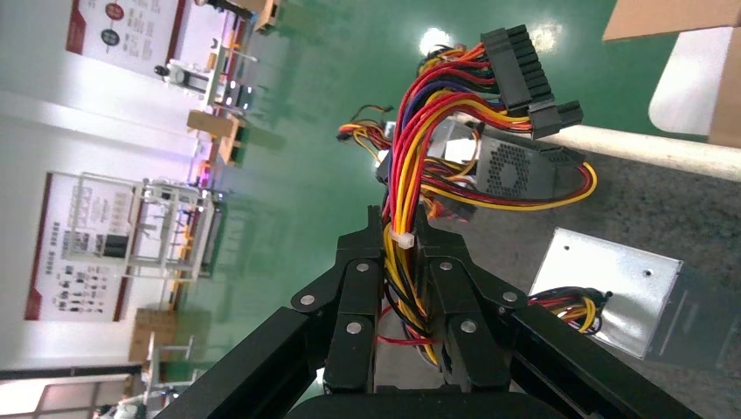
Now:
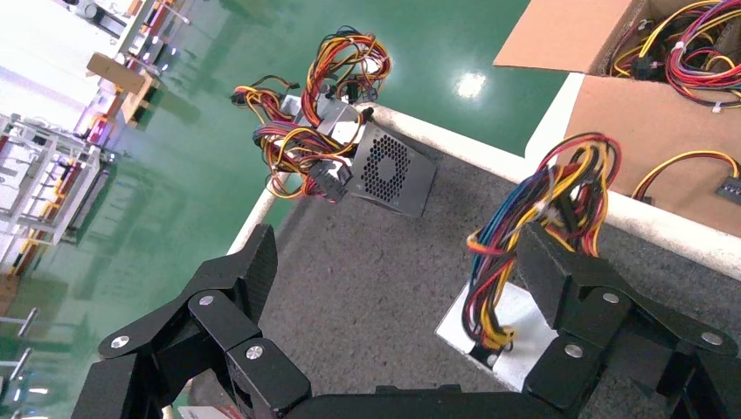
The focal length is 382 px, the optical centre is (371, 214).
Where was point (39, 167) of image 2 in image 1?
[170, 218]
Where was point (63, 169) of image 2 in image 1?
[187, 216]
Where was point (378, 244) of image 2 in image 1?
[509, 247]
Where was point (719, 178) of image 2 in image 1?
out of view
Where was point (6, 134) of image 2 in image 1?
[143, 197]
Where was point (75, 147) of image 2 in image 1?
[192, 194]
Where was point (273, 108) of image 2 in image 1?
[379, 139]
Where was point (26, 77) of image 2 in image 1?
[145, 145]
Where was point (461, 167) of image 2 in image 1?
[586, 154]
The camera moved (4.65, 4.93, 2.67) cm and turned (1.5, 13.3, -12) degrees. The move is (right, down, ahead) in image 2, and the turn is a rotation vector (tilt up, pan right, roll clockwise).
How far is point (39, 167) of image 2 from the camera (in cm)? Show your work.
Match in image 1: (170, 218)
Lens distortion: small
With the camera's turn undone = (170, 218) rotated by (-1.5, -13.3, 12) degrees = (43, 170)
Parallax in x = 43 - 39 = 4 px, too small to triangulate
Depth ≈ 577.0 cm
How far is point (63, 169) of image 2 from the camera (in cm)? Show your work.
Match in image 1: (187, 216)
Lens distortion: small
With the camera's turn undone = (187, 216) rotated by (-1.5, -13.3, 12) degrees = (66, 172)
Parallax in x = 66 - 63 = 3 px, too small to triangulate
Depth ≈ 595.7 cm
